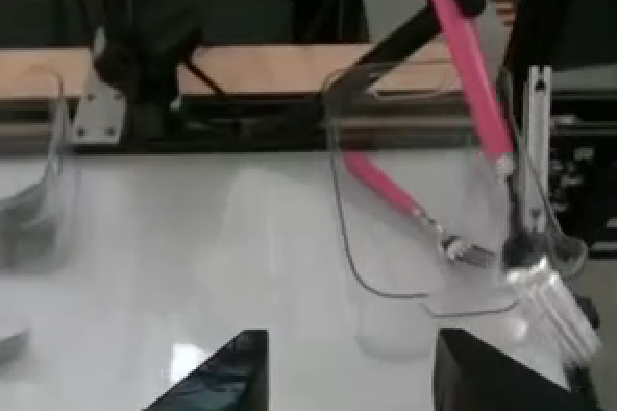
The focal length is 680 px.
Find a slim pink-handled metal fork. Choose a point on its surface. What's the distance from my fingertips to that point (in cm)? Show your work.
Where the fingertips would meet: at (347, 369), depth ≈ 11.0 cm
Slim pink-handled metal fork: at (457, 251), depth ≈ 60.6 cm
Ahead = object depth - fingertip depth = 60.6 - 11.0 = 49.6 cm
Right of the fingertips ≈ 14.5 cm
Down from the fingertips ≈ -1.8 cm
Straight-line distance = √(ahead² + right² + down²) = √(49.6² + 14.5² + (-1.8)²) = 51.7 cm
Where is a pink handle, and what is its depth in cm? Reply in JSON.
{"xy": [457, 28], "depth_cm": 29.9}
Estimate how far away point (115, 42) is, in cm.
61.9
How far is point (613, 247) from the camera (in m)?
0.82
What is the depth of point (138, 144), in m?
0.69
